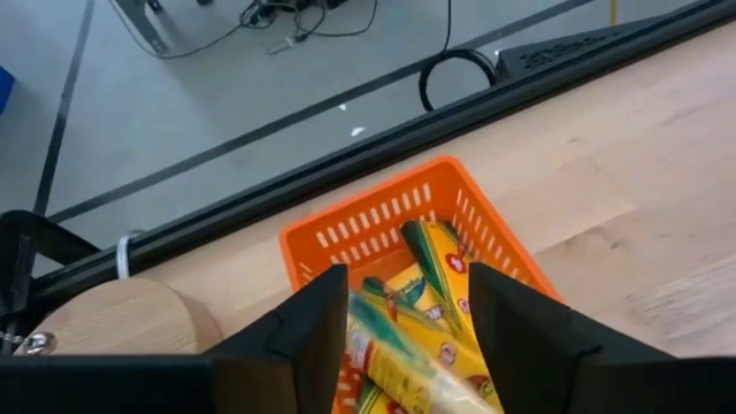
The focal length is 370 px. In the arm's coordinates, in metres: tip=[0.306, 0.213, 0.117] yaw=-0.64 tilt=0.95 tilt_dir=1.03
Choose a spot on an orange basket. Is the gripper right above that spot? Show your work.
Orange basket: pixel (349, 235)
Spot straight below the gripper: (417, 342)
Gap right in the image: about -0.038 m
Gap up in the image: about 0.073 m
Image right, in the arm's axes = (cos(yaw), sin(yaw)) = (cos(-0.64), sin(-0.64)) = (0.802, -0.597)
Image up, in the arm's axes = (-sin(yaw), cos(yaw)) = (0.597, 0.802)
Move = gap right * image right + gap up * image up = -0.038 * (0.802, -0.597) + 0.073 * (0.597, 0.802) = (0.013, 0.081) m
Target = tip + move = (0.306, 0.213) + (0.013, 0.081) = (0.319, 0.294) m
Length of the move = sqrt(0.013^2 + 0.081^2) = 0.082 m
Lined up (within 0.02 m)? 0.082 >= 0.02, so no
